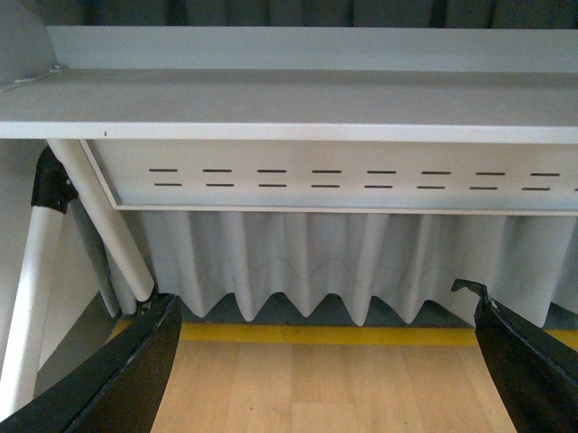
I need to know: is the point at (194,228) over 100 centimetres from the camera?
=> Nope
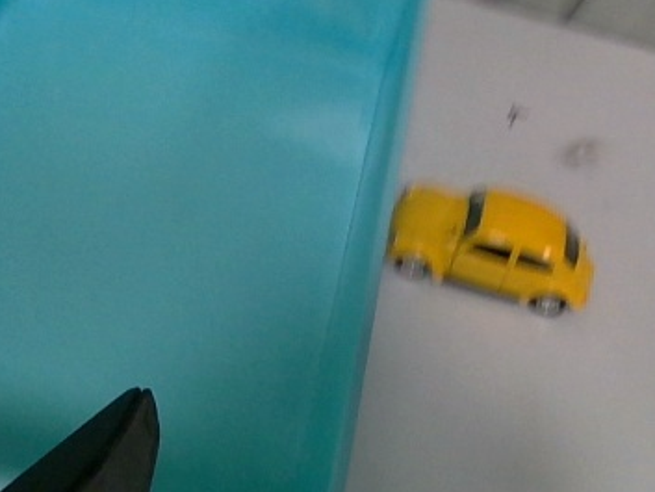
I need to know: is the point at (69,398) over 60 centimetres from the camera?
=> Nope
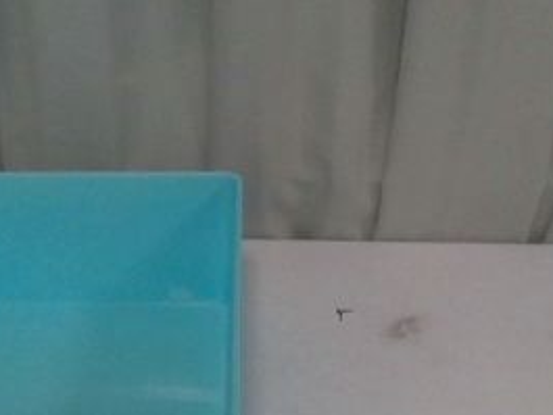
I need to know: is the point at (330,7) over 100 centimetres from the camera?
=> Nope
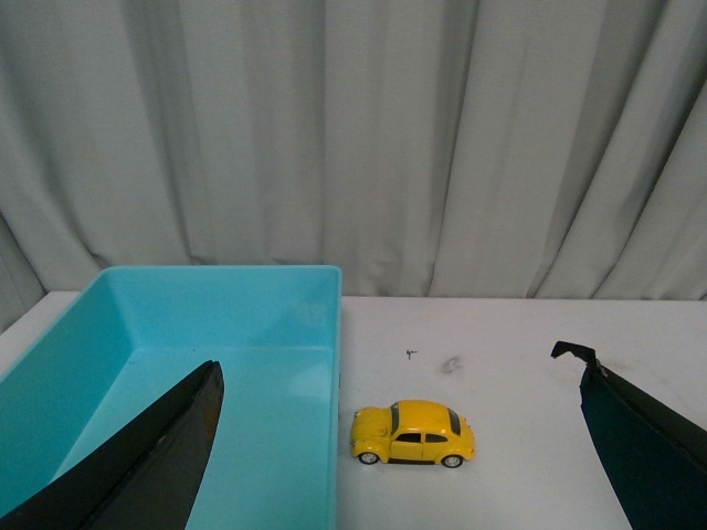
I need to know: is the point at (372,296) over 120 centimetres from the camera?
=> Nope
